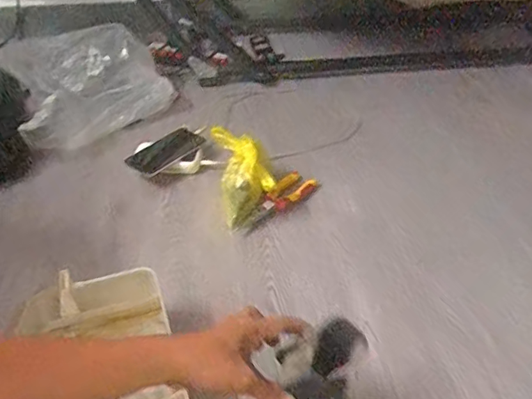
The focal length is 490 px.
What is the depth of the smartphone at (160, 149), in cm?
95.4
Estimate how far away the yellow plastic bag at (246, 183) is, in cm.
84.3
